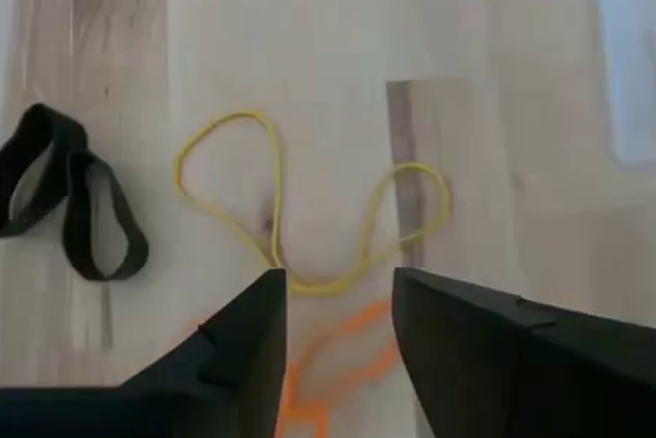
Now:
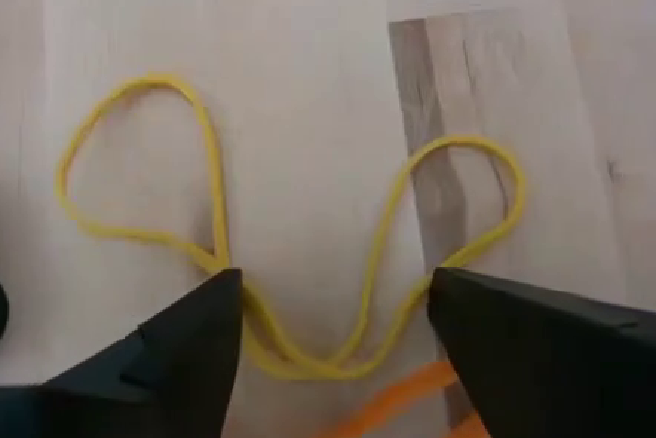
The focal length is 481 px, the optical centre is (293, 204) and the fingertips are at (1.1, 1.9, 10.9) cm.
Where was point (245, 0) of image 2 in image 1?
[298, 67]
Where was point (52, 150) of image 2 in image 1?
[172, 153]
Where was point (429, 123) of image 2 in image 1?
[406, 146]
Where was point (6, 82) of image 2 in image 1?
[145, 111]
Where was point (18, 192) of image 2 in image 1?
[151, 178]
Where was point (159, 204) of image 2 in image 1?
[240, 190]
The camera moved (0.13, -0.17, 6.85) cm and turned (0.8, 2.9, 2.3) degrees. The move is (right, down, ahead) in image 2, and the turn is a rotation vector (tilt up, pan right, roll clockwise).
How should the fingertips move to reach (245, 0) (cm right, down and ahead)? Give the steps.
Match in image 1: (298, 67)
Lens distortion: small
Without the rotation = (298, 67) rotated by (-0.8, -2.9, -2.3) degrees = (268, 74)
Disparity in y = 74 - 0 = 74 px
Pixels from centre = 74 - 204 = -130 px
Depth = (focal length * move down - pixels from centre * move ahead) / disparity = (481 * (-0.17) - (-130) * 6.85) / 74 = (-81.77 - (-890.5)) / 74 = 808.73 / 74 = 10.9 cm
Right of the camera = (x - centre x) * depth / focal length = (245 - 293) * 10.9 / 481 = -1.1 cm
Down from the camera = (y - centre y) * depth / focal length = (0 - 204) * 10.9 / 481 = -4.6 cm
Offset = (right, down, depth) - fingertips = (-1.1, -4.6, 10.9) - (1.1, 1.9, 10.9) = (-2.2, -6.5, 0.0) cm
Between the fingers? no
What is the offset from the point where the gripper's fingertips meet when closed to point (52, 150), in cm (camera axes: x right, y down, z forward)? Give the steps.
Match in image 1: (172, 153)
Lens distortion: small
Without the rotation = (172, 153) rotated by (-0.8, -2.9, -2.3) degrees = (144, 165)
Disparity in x = 144 - 52 = 92 px
Pixels from centre = 144 - 293 = -149 px
Depth = (focal length * move right - pixels from centre * move ahead) / disparity = (481 * 0.13 - (-149) * 6.85) / 92 = (62.53 - (-1020.65)) / 92 = 1083.18 / 92 = 11.8 cm
Right of the camera = (x - centre x) * depth / focal length = (52 - 293) * 11.8 / 481 = -5.9 cm
Down from the camera = (y - centre y) * depth / focal length = (150 - 204) * 11.8 / 481 = -1.3 cm
Offset = (right, down, depth) - fingertips = (-5.9, -1.3, 11.8) - (1.1, 1.9, 10.9) = (-7.0, -3.2, 0.9) cm
Between the fingers? no
